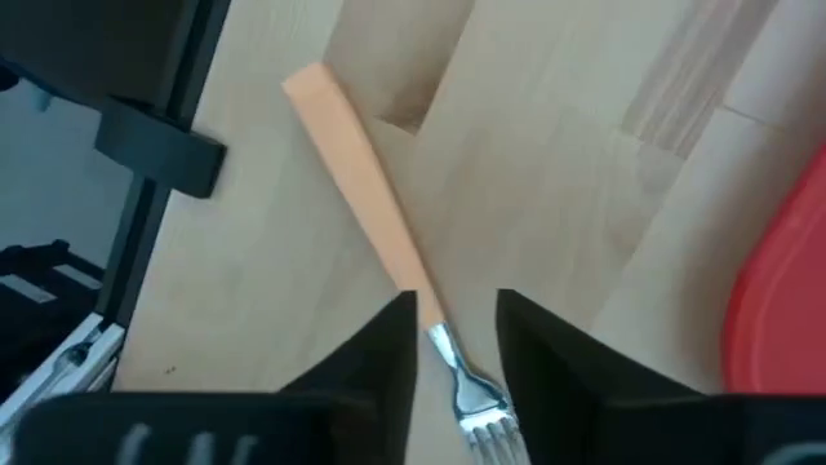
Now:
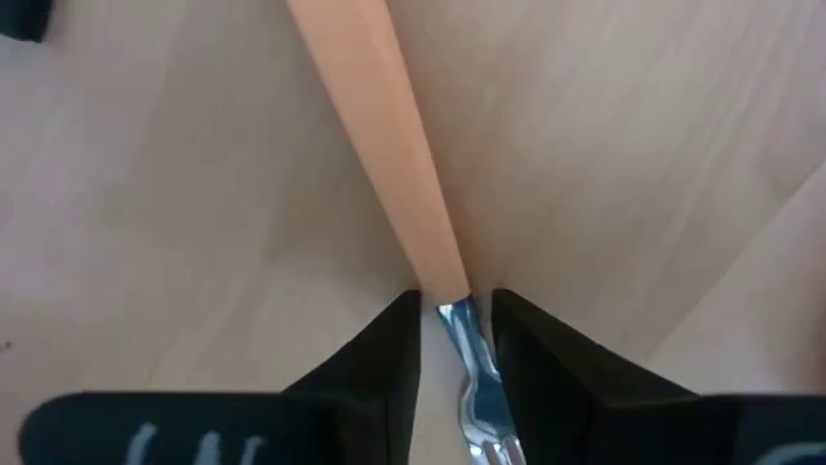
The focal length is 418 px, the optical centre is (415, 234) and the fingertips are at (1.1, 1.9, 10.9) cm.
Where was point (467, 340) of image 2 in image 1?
[452, 352]
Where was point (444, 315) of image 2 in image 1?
[429, 334]
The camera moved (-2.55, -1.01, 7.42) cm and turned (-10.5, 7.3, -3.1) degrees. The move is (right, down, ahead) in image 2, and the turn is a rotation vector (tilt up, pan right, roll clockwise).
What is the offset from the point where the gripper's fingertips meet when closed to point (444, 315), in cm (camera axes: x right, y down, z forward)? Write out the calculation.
Same point in image 1: (429, 334)
Lens distortion: small
With the camera's turn undone = (429, 334) rotated by (10.5, -7.3, 3.1) degrees = (373, 255)
Parallax in x = 373 - 444 = -71 px
Pixels from centre = 373 - 415 = -42 px
Depth = (focal length * move right - pixels from centre * move ahead) / parallax = (418 * (-2.55) - (-42) * 7.42) / (-71) = (-1065.9 - (-311.64)) / (-71) = -754.26 / (-71) = 10.6 cm
Right of the camera = (x - centre x) * depth / focal length = (444 - 415) * 10.6 / 418 = 0.7 cm
Down from the camera = (y - centre y) * depth / focal length = (315 - 234) * 10.6 / 418 = 2.1 cm
From the fingertips = (right, down, depth) - fingertips = (0.7, 2.1, 10.6) - (1.1, 1.9, 10.9) = (-0.4, 0.2, -0.3) cm
Would the fingertips close on that exact spot? yes
